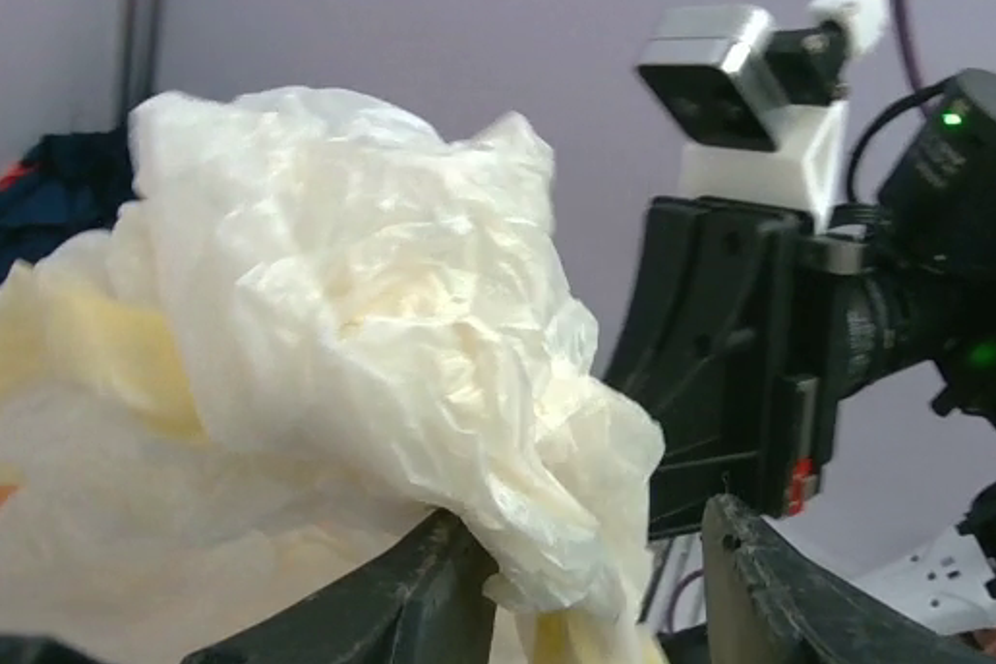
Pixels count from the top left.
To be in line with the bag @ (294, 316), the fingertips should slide 42 mm left.
